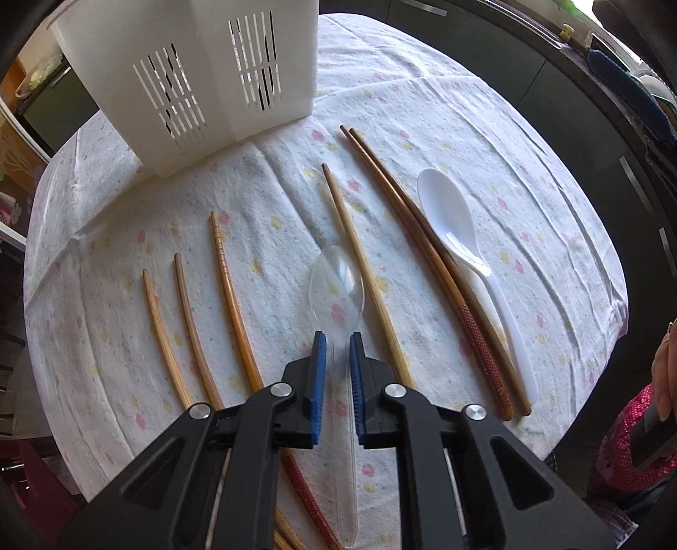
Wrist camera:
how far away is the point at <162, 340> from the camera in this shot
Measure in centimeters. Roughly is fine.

12 cm.

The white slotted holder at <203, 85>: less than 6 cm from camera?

No.

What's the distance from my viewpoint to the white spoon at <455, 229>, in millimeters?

148 mm.

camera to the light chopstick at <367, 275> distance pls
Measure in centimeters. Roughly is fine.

14 cm.

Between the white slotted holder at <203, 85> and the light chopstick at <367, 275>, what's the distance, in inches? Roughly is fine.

6 in.

